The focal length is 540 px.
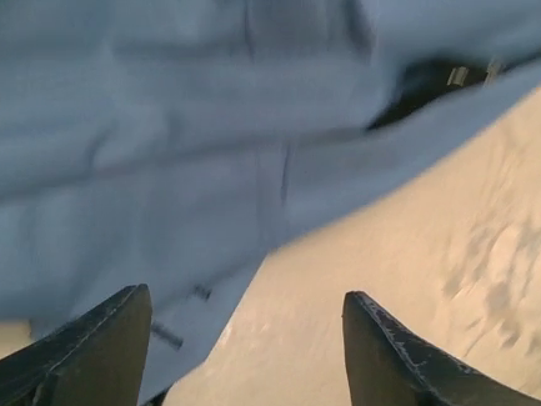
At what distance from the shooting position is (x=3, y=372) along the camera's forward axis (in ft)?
0.28

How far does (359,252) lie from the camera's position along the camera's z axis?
30.3cm

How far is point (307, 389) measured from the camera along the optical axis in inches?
11.36

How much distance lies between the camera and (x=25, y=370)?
8.8cm

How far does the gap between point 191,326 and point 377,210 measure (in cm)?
12.7

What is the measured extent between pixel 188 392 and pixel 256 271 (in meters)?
0.07

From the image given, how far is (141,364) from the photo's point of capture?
14.0 cm

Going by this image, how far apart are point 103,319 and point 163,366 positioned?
0.14m

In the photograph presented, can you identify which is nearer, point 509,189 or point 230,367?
point 230,367

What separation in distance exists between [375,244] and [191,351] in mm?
121

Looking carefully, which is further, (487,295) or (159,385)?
(487,295)

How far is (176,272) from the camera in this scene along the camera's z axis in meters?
0.24

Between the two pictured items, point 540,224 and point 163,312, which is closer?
point 163,312

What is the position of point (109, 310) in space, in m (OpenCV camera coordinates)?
(-0.036, 0.024, 0.121)

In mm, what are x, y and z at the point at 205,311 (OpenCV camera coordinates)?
(-31, 51, 255)

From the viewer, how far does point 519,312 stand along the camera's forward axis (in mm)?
369

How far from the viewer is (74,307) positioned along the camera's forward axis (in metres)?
0.22

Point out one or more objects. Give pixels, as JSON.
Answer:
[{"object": "bag", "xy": [49, 95]}]
